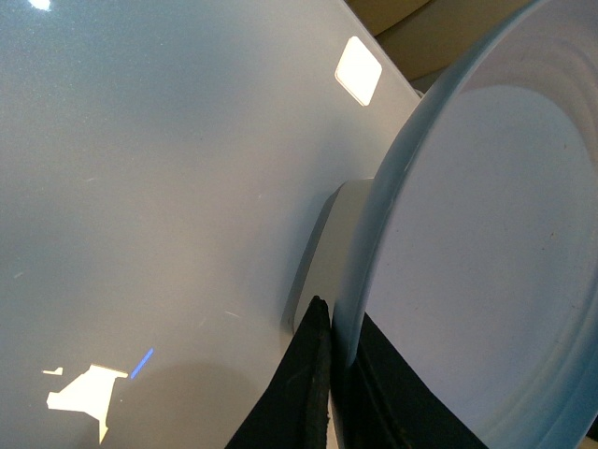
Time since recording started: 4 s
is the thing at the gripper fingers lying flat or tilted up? It's tilted up on its edge.
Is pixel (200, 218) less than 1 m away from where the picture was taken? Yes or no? Yes.
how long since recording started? 4 s
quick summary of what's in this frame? A pale bluish plate is tilted up at the black gripper fingers, over a smooth grey surface with some bright white patches on it.
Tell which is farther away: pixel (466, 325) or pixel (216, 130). Pixel (216, 130).
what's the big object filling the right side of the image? It's a pale, bluish round plate.
